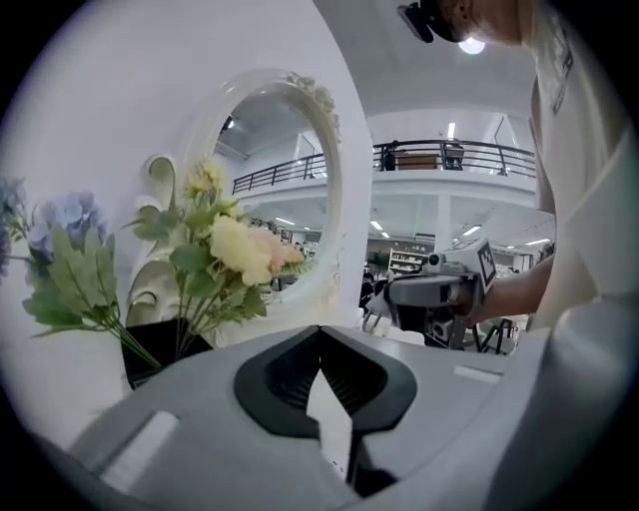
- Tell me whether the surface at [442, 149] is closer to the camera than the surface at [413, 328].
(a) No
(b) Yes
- a
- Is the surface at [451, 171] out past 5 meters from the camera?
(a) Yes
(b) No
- b
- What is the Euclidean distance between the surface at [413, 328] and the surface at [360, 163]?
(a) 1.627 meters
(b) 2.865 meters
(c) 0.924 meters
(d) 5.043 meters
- c
